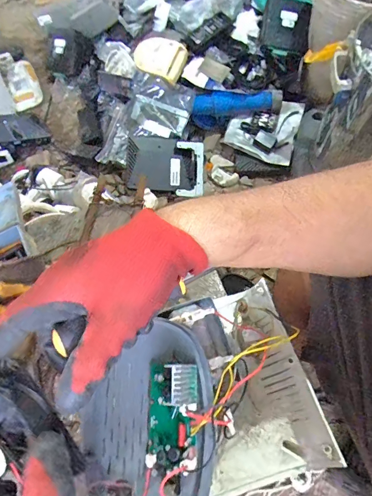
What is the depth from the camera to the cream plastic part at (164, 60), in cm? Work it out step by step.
Opposite edges: (136, 46), (184, 67)
True size across the view ~ 15.0 cm
Size in the image = sqrt((184 - 136)**2 + (67 - 46)**2) = 52 px
Focal length ~ 350 px
Depth = focal length * true size / size in the image = 350 * 15.0 / 52 = 101.0 cm
